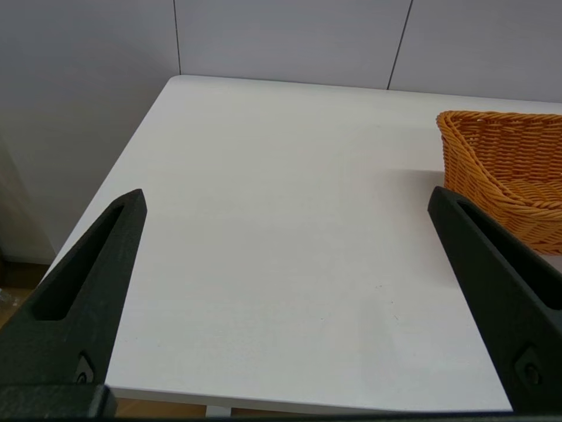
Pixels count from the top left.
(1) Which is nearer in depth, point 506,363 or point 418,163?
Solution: point 506,363
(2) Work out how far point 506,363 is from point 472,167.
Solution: 33.3 cm
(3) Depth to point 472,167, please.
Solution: 37.9 cm
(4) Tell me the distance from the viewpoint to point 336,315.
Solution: 33.7 cm
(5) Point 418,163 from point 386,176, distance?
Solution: 6.6 cm
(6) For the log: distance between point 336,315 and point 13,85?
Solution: 76.5 cm
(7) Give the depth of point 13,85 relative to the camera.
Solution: 71.5 cm
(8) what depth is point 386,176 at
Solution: 51.0 cm
